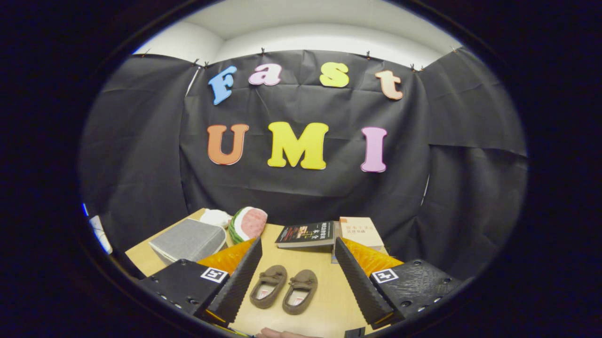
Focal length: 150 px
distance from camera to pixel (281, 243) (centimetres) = 58.2
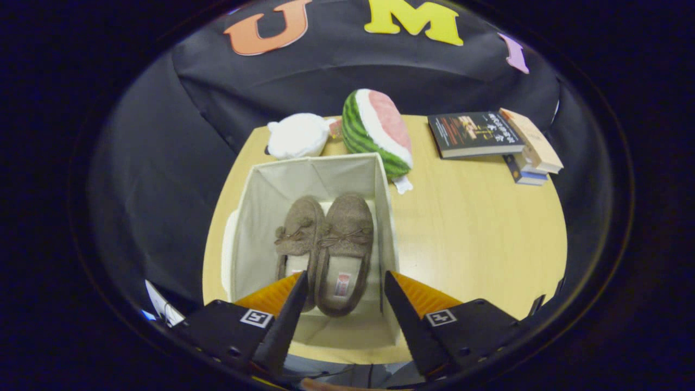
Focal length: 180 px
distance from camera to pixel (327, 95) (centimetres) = 54.5
